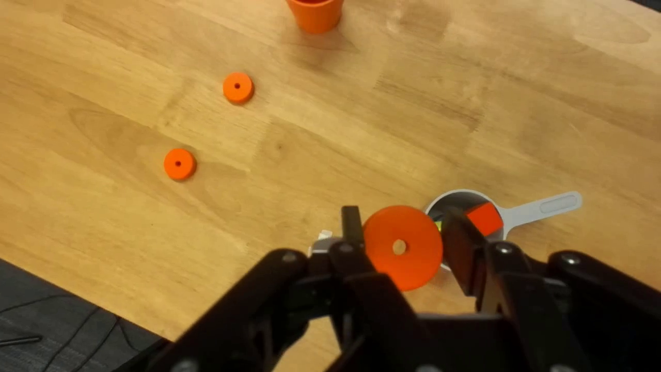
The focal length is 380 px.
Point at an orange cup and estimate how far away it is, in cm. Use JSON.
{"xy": [313, 17], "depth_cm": 40.9}
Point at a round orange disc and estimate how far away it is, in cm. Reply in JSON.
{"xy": [179, 164], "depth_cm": 45.6}
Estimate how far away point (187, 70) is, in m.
0.467
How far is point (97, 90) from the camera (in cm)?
46.9
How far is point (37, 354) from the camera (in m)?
1.259
